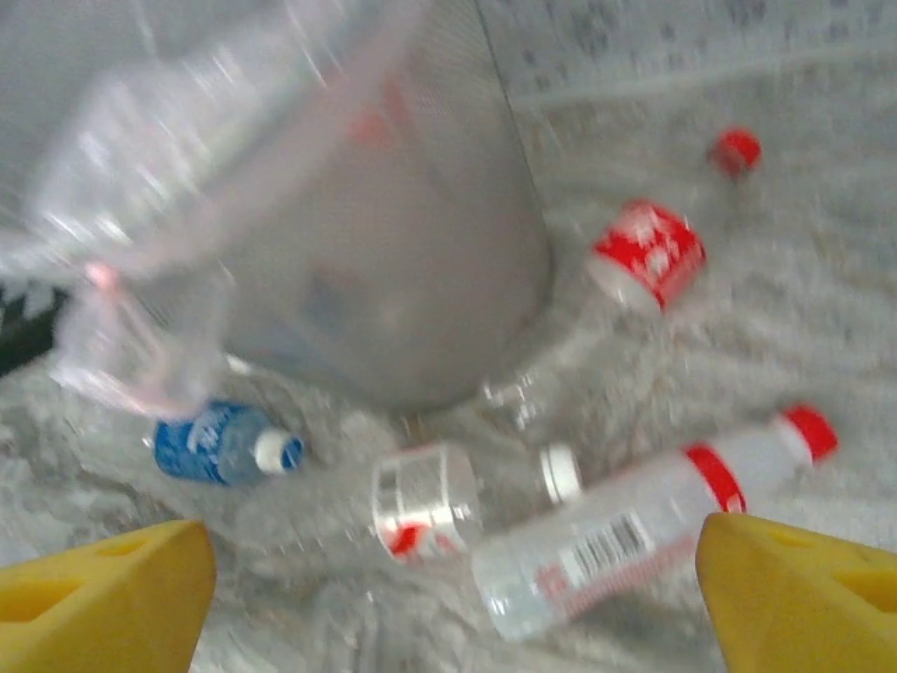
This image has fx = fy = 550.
**Question:** I'm about to grab the small blue bottle at (217,442). How wide is it (centimeters)?
**Answer:** I'd estimate 6.1 cm.

**Question:** Which one is more in the foreground, the barcoded bottle at (631,540) or the small blue bottle at (217,442)?
**Answer:** It's the barcoded bottle.

**Question:** Figure out the length of the small blue bottle at (217,442). Measure in centimeters.
**Answer:** Around 12.0 cm long.

**Question:** I want to know how far the barcoded bottle at (631,540) is from the white-capped bottle at (433,505). Measure in centimeters.
**Answer:** Roughly 10.8 cm in a straight line.

